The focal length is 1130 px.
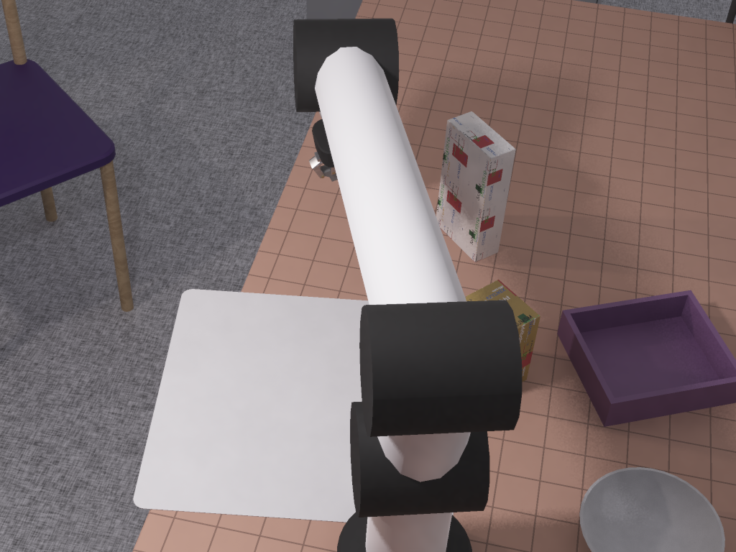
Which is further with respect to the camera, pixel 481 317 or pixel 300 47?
pixel 300 47

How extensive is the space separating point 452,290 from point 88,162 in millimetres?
1485

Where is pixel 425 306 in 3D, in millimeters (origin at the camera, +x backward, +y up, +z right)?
(-889, -24, 45)

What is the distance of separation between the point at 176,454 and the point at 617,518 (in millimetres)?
490

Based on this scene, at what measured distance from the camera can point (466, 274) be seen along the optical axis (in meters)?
1.50

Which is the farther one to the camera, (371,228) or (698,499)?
(698,499)

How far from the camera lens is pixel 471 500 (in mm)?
1003

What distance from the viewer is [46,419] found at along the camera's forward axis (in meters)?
2.36

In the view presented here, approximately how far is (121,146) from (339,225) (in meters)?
1.62

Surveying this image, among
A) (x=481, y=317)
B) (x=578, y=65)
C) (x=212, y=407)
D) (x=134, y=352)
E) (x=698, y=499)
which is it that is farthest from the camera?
(x=134, y=352)

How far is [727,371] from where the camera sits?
4.455ft

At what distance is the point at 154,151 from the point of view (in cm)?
301.9

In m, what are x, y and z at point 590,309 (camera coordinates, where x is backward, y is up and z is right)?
(-1.398, -0.041, 0.276)

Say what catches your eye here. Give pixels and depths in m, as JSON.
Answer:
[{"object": "box", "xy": [474, 185], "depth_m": 1.442}]

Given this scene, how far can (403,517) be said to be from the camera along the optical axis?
1038 millimetres

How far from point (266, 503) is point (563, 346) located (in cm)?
43.1

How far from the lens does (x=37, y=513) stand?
2.19 metres

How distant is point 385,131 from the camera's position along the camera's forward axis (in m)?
1.12
